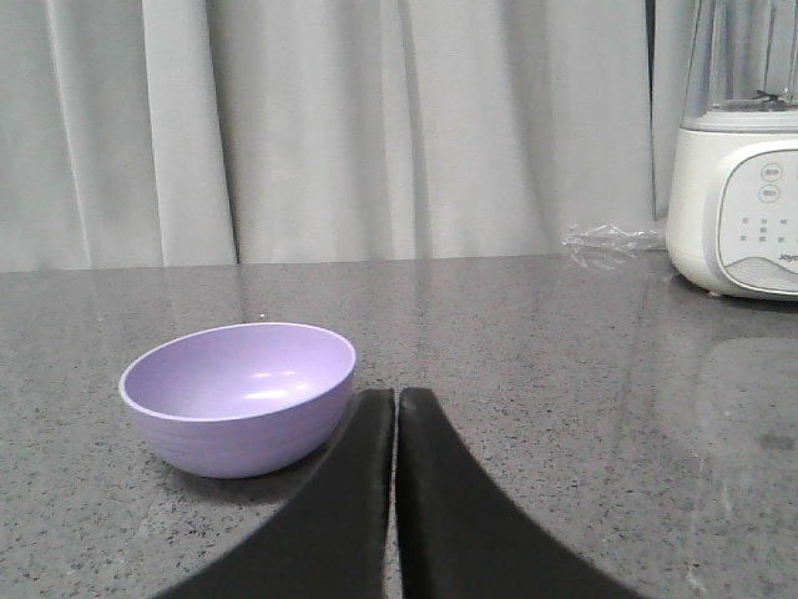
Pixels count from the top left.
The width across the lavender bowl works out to 113 millimetres.
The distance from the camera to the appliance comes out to 566 millimetres.
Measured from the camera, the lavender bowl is 400 millimetres away.
